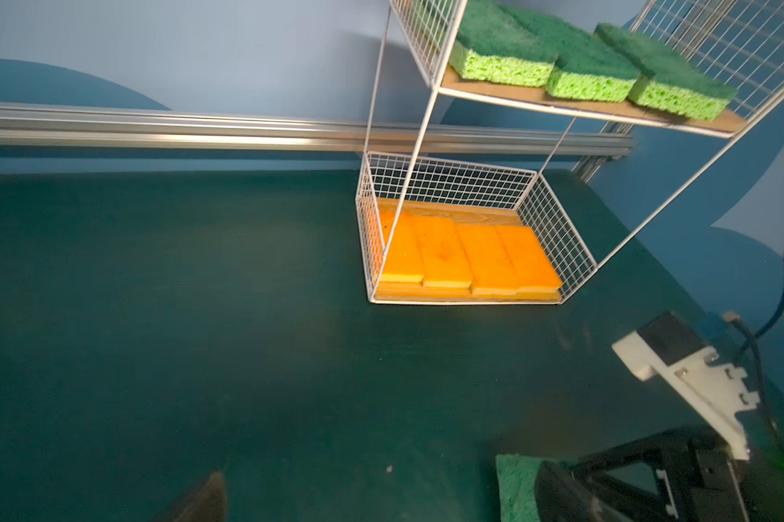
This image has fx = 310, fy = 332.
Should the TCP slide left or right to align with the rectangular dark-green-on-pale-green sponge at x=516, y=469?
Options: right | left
right

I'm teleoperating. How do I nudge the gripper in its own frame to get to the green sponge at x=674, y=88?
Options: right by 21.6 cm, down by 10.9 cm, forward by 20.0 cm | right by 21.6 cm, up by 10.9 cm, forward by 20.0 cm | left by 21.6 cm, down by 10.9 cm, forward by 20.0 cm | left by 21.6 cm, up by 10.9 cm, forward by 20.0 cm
right by 21.6 cm, up by 10.9 cm, forward by 20.0 cm

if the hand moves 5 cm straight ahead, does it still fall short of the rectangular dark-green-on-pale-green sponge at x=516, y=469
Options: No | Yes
Yes

